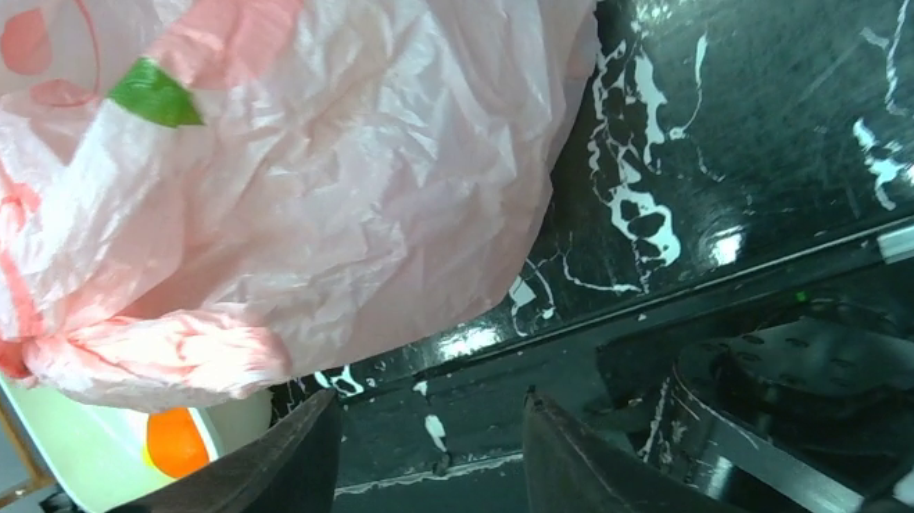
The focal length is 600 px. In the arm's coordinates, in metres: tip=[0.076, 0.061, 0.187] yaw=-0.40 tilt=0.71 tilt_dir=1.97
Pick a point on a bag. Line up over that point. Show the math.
Bag: pixel (218, 189)
Where the gripper would land: (624, 243)
Gap right in the picture ≈ -0.079 m
Gap up in the picture ≈ 0.045 m
Picture right, in the arm's axes = (cos(yaw), sin(yaw)) = (cos(-0.40), sin(-0.40)) = (0.921, -0.389)
Picture up, in the arm's axes = (-sin(yaw), cos(yaw)) = (0.389, 0.921)
Move = gap right × picture right + gap up × picture up = -0.079 × (0.921, -0.389) + 0.045 × (0.389, 0.921) = (-0.055, 0.072) m
Goal = tip + move = (0.076, 0.061) + (-0.055, 0.072) = (0.021, 0.133) m
Distance to move = √((-0.055)² + 0.072²) = 0.091 m
Lined up to begin with (within 0.02 m)? 0.091 ≥ 0.02, so no
